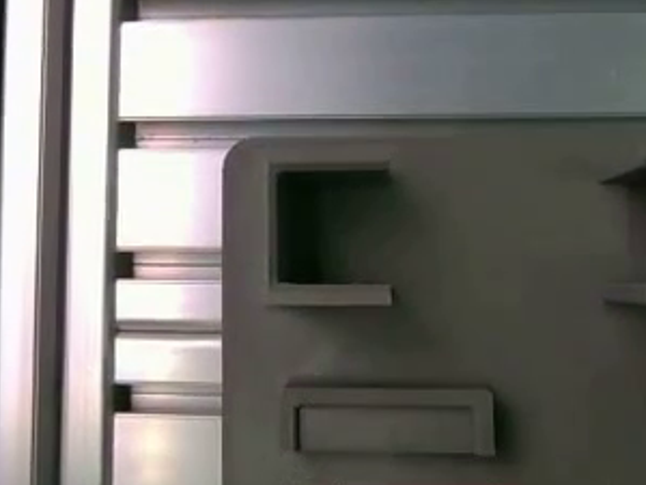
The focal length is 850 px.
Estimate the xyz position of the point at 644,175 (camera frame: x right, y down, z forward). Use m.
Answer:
(0.089, -0.019, 0.238)

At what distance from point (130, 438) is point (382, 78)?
12.9 cm

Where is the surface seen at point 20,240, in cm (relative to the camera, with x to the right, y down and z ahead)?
(-9.0, -0.1, 25.0)

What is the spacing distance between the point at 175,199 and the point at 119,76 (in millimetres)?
40

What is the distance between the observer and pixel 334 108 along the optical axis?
0.819ft

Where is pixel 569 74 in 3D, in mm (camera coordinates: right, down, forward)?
(72, -49, 251)

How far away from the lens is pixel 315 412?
24.3cm

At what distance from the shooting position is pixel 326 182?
245 mm

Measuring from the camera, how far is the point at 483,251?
0.248 meters

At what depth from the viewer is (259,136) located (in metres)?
0.245

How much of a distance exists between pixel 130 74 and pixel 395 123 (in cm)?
8.0

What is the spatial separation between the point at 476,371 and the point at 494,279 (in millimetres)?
27

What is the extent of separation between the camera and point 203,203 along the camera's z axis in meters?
0.254

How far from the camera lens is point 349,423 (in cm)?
24.4

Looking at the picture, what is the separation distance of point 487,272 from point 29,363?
13.7 centimetres

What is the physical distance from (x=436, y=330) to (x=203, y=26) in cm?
11.2

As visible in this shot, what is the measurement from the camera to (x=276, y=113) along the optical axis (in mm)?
250

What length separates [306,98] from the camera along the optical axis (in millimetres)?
250
